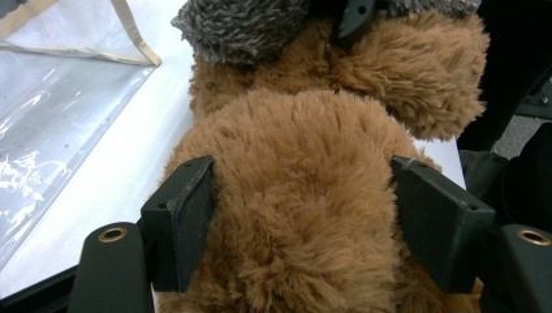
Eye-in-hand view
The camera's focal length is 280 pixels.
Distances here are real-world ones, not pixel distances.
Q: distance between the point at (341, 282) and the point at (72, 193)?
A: 8.8in
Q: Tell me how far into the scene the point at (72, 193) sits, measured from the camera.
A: 8.5in
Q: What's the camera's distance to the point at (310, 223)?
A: 3.3in
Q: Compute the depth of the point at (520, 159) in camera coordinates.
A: 12.1in
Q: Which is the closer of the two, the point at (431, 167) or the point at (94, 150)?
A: the point at (431, 167)
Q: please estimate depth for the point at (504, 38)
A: 13.7in
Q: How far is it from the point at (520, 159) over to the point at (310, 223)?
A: 13.4in
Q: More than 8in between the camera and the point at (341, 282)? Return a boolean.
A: false
